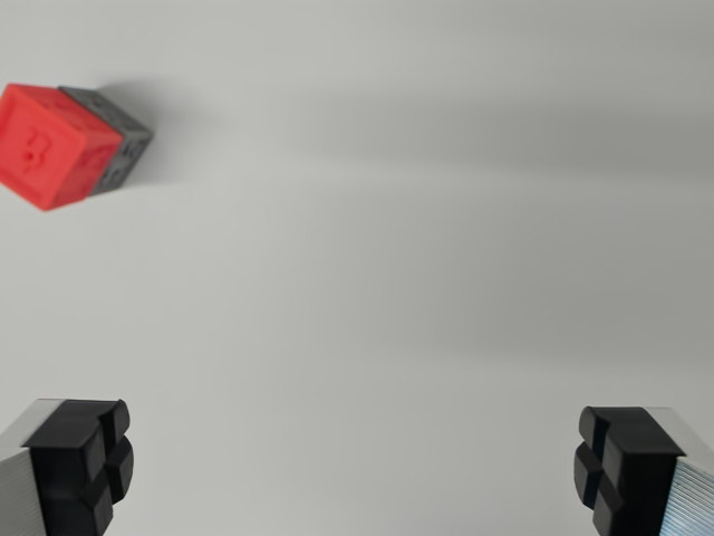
Depth-wise, the surface at (337, 382) or the surface at (15, 183): which comes first?

The surface at (15, 183) is nearer.

Has the surface at (271, 50) got more than 20 centimetres of space between it and the camera?

yes

Which one is closer to the lens, the red cube seen at (54, 145) or the grey cube seen at (131, 137), in this image?

It's the red cube.

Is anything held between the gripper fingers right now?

No, the space between the fingers is empty.

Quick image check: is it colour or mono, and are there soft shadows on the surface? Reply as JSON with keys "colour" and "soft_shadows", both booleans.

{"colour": true, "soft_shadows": true}

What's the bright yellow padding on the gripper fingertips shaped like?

The fingertip padding is black, not yellow, and it's made of chunky blocks with some rounded edges.

